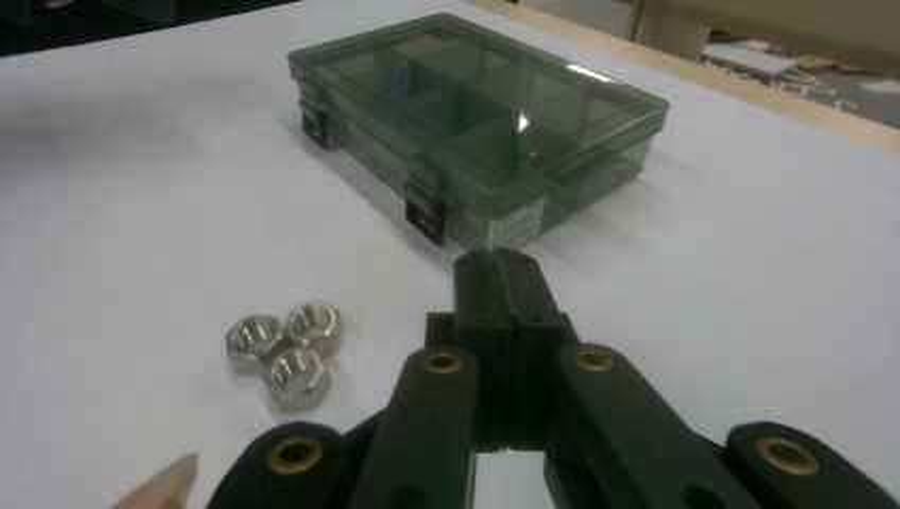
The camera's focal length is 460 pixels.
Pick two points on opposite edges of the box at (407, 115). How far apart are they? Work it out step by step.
Real size ≈ 20.5 cm
Opposite edges: (291, 70), (607, 192)
Size in pixels = √((607 - 291)² + (192 - 70)²) = 339 px
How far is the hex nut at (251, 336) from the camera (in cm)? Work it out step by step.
Real size ≈ 1.9 cm
Opposite edges: (241, 320), (268, 361)
Size in pixels = √((268 - 241)² + (361 - 320)²) = 49 px
Distance from the camera = focal length · real size / size in pixels = 460 · 1.9 / 49 = 17.8 cm
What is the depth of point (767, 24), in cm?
133.9
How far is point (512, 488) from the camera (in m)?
0.15
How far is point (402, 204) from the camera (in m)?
0.25
